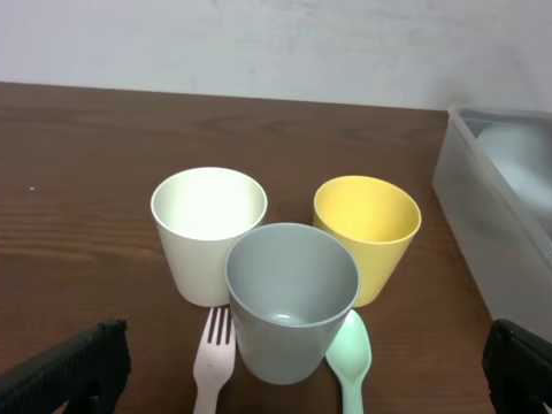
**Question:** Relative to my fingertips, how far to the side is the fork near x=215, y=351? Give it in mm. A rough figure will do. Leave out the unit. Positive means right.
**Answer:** -58

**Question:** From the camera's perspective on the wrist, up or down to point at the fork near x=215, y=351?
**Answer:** down

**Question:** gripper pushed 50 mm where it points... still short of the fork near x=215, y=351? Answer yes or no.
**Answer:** yes

